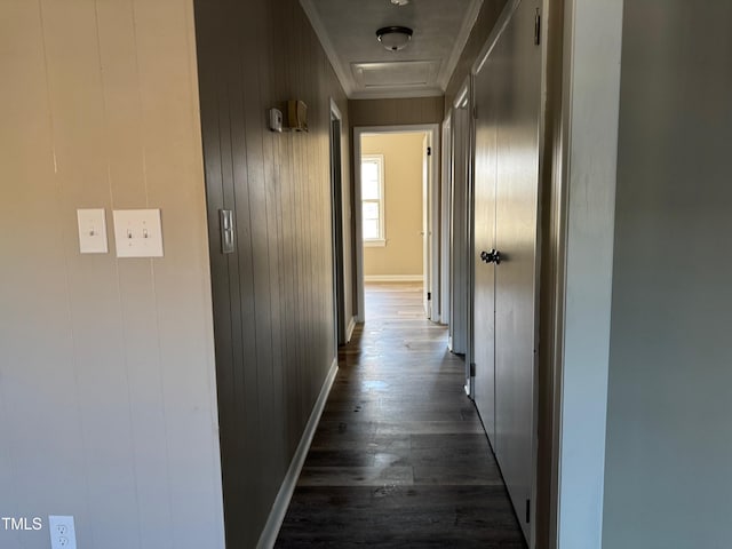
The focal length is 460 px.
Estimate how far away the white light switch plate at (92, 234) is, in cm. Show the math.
Edge pixels: (90, 208), (94, 253)
Real span ≈ 12.1 cm
Span in pixels = √((94 − 90)² + (253 − 208)²) = 45 px
Distance from the camera = focal length × real span ÷ span in pixels = 460 × 12.1 ÷ 45 = 123.7 cm
